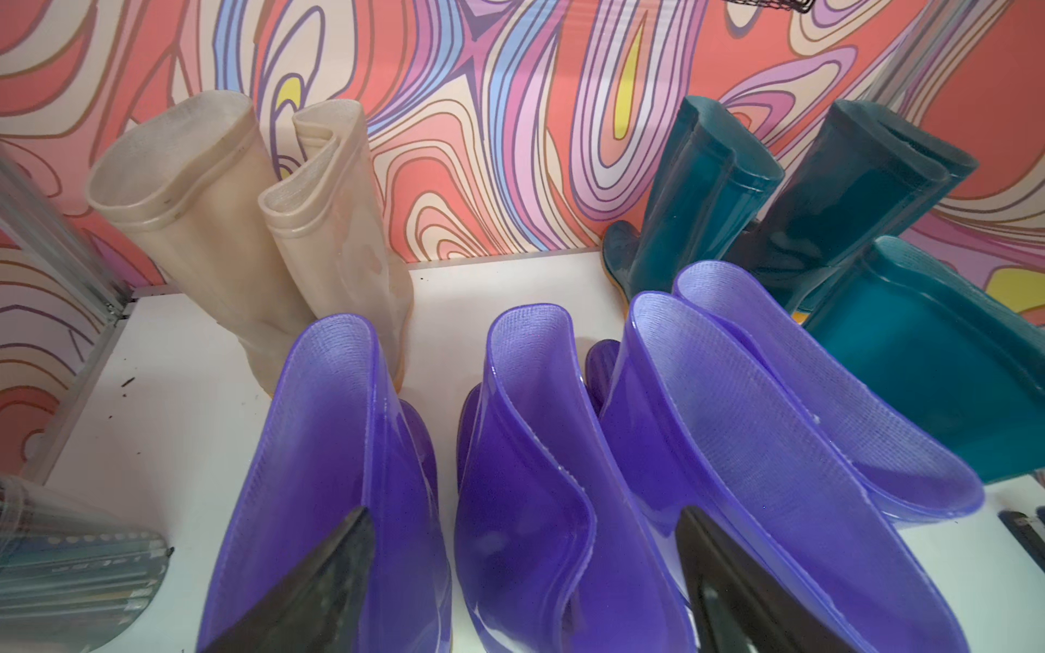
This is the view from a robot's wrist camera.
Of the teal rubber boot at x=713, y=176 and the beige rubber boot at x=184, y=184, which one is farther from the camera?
the teal rubber boot
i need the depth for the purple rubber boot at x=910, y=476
17.0 cm
